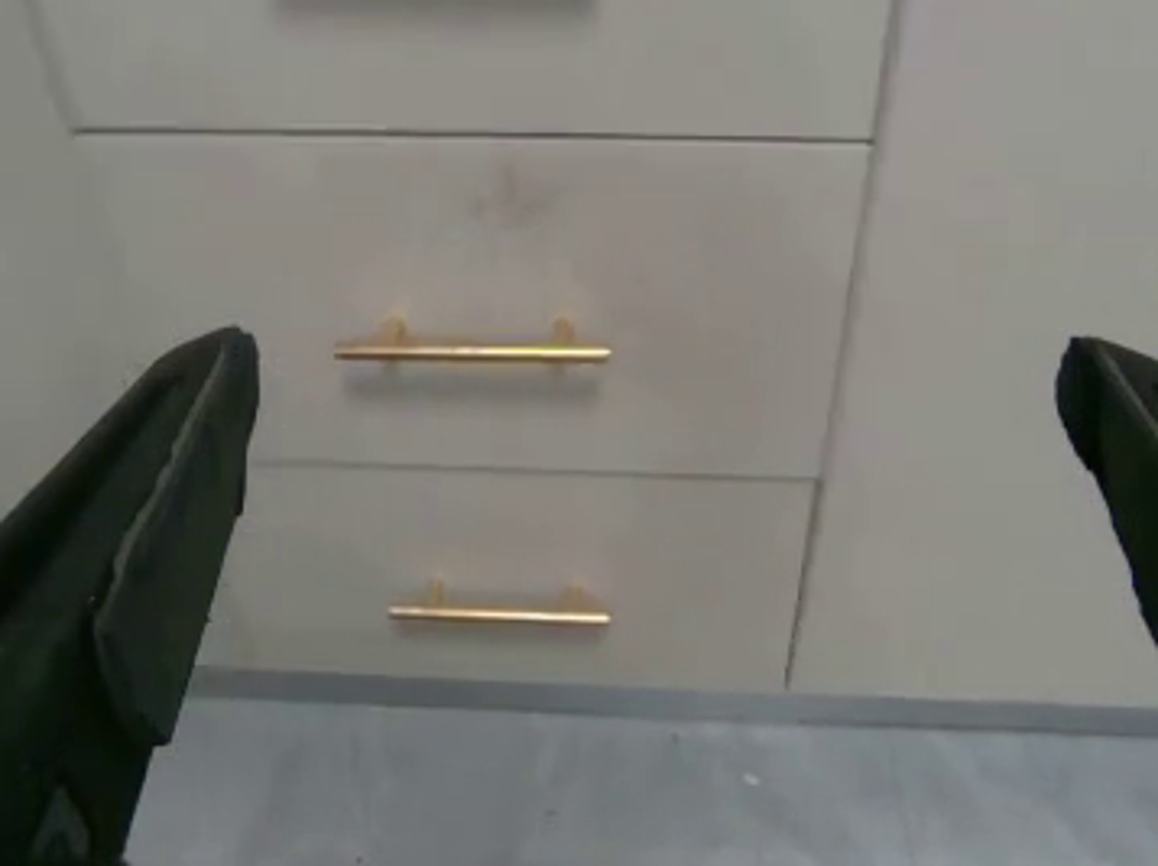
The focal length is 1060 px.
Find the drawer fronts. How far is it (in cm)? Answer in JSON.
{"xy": [481, 264], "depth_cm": 51.3}
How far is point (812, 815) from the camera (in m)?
0.734
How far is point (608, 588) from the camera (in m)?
0.644
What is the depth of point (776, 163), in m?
0.469
